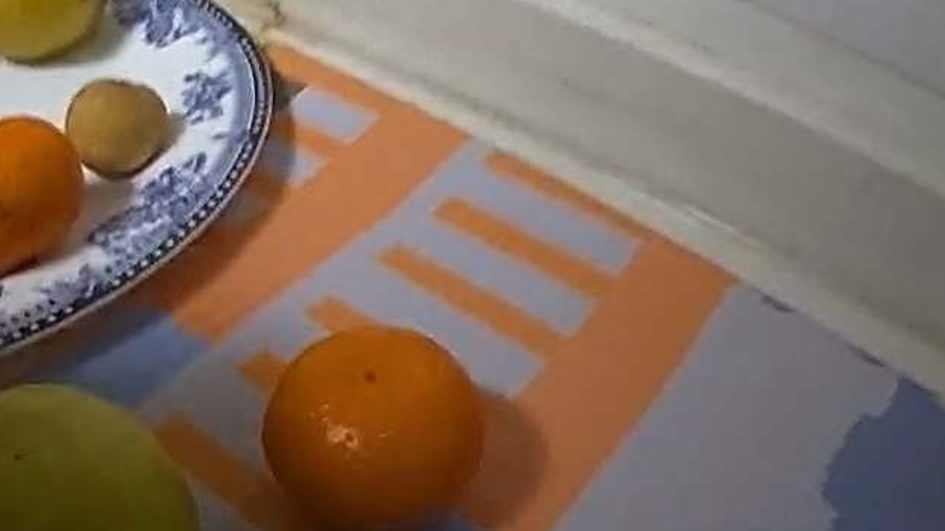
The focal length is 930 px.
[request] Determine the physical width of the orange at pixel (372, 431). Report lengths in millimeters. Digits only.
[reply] 40
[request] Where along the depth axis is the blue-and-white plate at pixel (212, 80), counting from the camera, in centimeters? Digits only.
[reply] 26.4
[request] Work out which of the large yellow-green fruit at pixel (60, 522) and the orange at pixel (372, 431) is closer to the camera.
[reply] large yellow-green fruit
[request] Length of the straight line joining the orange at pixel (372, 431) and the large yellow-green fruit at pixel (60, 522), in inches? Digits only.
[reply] 2.2
